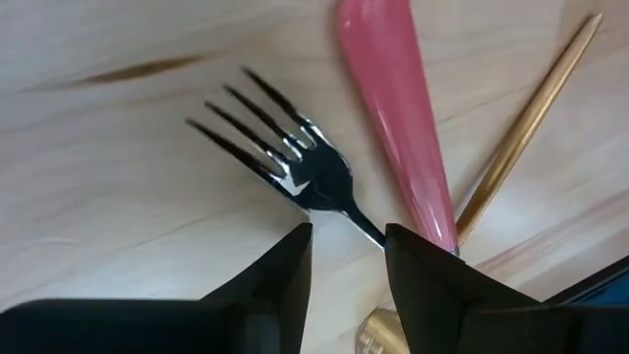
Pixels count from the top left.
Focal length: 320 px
Looking at this frame, how far are the fingertips from the pink handle at pixel 399,128 (m)? A rough figure will do. -> 0.04
wrist cam: the silver-headed fork at pixel 294,161 above or below the jaws' center line, how far
In m, please. A rough figure will do. Count down as positive. -> -0.03
offset fingertips→the slim gold handle at pixel 532,117, gripper frame, all three axes
In m, please. A rough figure will do. Use signs: + is right and down and forward. -> 0.06, -0.04, 0.01
Find the distance between the silver-headed fork at pixel 294,161 and the camera. In m, please. A rough figure will do. -> 0.09
